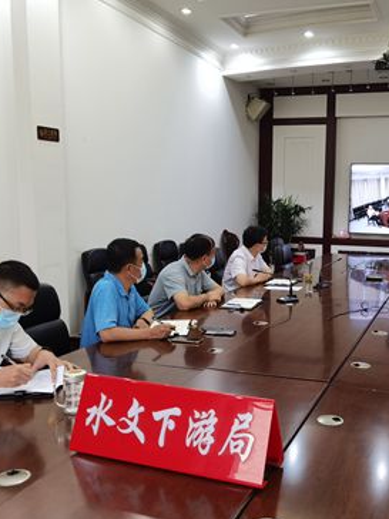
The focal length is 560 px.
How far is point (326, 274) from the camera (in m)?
4.30
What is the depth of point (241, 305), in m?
3.64
